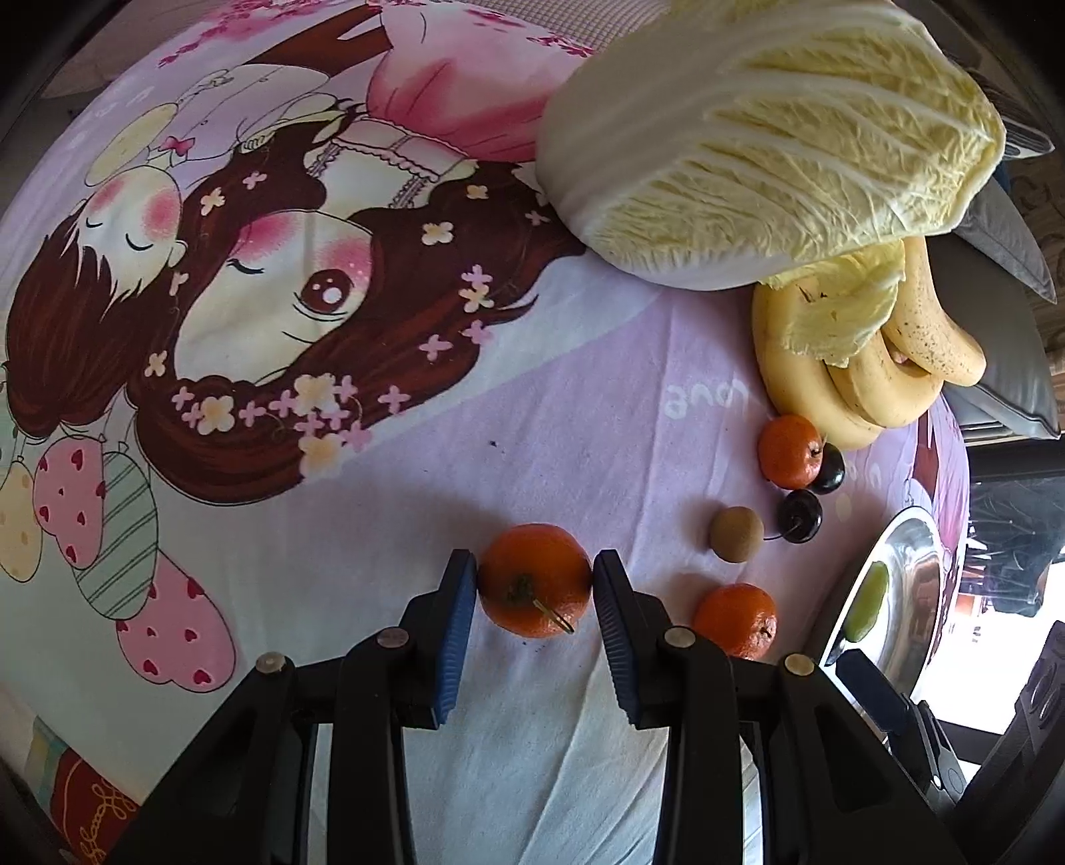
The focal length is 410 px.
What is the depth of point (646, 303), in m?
0.168
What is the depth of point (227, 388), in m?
0.120
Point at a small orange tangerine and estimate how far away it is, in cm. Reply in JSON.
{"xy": [534, 581], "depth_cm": 11.4}
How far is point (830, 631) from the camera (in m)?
0.167
